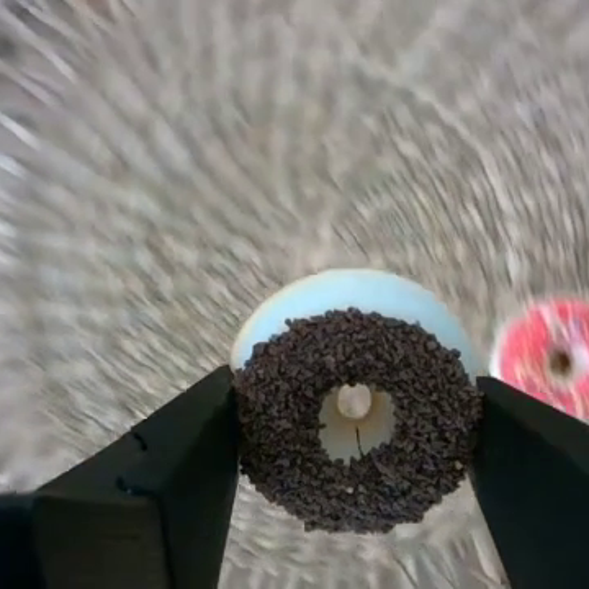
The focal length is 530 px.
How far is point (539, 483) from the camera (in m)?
0.08
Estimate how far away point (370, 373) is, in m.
0.09
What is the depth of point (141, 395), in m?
0.22
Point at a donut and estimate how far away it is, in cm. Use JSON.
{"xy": [354, 350], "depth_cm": 8.7}
